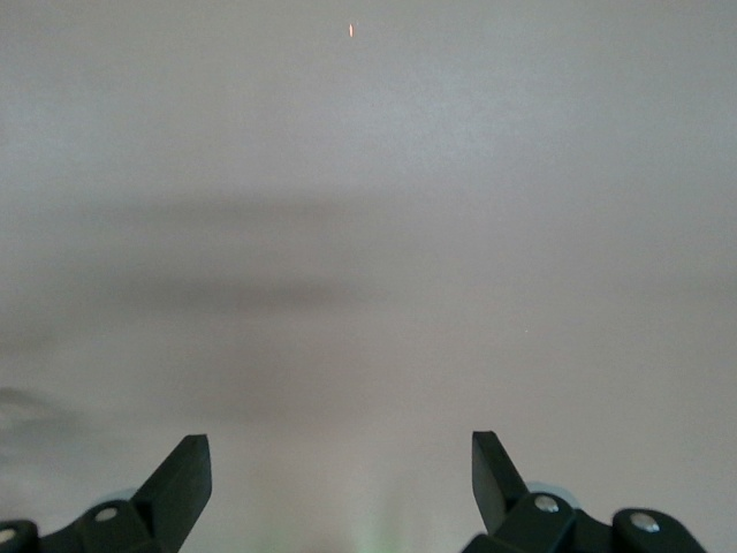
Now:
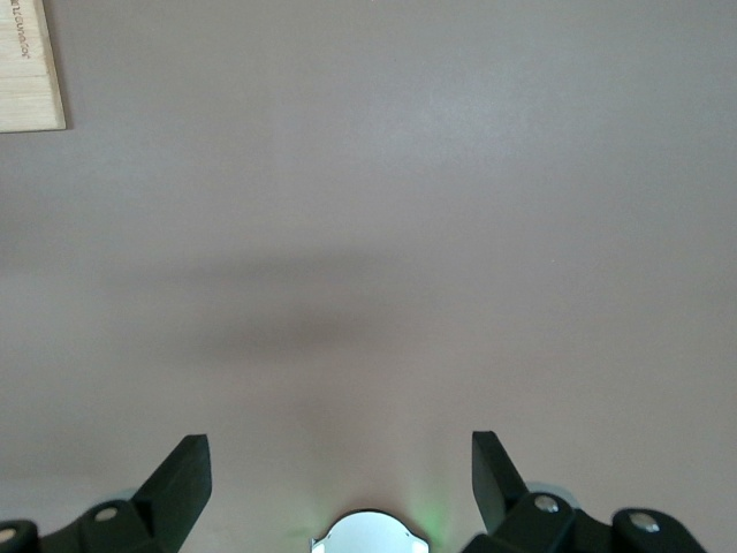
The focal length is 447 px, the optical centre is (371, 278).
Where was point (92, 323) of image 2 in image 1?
[10, 369]
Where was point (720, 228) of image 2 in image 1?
[696, 310]
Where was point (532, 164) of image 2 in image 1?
[512, 231]
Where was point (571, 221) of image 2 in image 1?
[547, 294]
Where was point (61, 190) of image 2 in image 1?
out of view
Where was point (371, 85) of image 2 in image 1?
[342, 133]
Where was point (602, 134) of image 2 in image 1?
[588, 205]
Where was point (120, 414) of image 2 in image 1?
[40, 467]
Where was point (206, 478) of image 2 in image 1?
on the gripper
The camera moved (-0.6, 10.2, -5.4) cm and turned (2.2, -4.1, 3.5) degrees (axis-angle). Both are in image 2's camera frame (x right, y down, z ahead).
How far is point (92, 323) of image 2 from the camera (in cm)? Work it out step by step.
Match in image 1: (10, 369)
Lens distortion: small
Corrected for the turn = (10, 369) rotated by (-2.2, 4.1, -3.5) degrees = (63, 402)
Disparity in y = 402 - 323 = 79 px
Pixels from centre = 402 - 278 = 124 px
Depth = (focal length * move down - pixels from centre * move ahead) / disparity = (447 * 10.2 - 124 * (-5.4)) / 79 = (4559.4 - (-669.6)) / 79 = 5229 / 79 = 66.2 cm
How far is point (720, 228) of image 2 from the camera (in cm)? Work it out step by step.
Match in image 1: (696, 310)
Lens distortion: small
Corrected for the turn = (696, 310) rotated by (-2.2, 4.1, -3.5) degrees = (751, 307)
Disparity in y = 307 - 228 = 79 px
Pixels from centre = 307 - 278 = 29 px
Depth = (focal length * move down - pixels from centre * move ahead) / disparity = (447 * 10.2 - 29 * (-5.4)) / 79 = (4559.4 - (-156.6)) / 79 = 4716 / 79 = 59.7 cm
